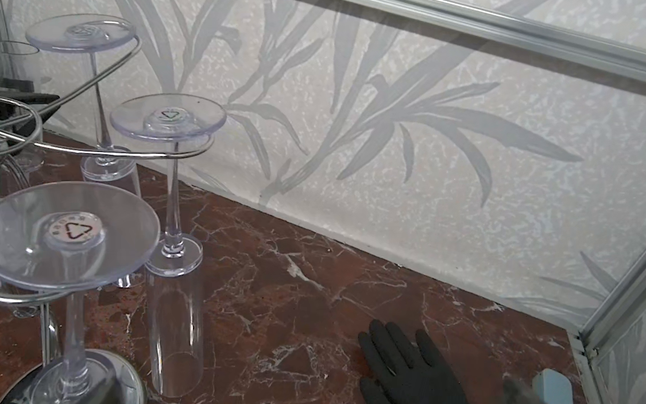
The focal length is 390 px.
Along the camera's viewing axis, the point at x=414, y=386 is 48 cm out.
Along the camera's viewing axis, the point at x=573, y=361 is 61 cm out.
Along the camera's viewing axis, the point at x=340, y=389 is 49 cm out.
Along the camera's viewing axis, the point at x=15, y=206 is 17 cm out.
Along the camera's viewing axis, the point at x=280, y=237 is 68 cm out.
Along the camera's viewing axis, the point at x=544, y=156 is 58 cm out.
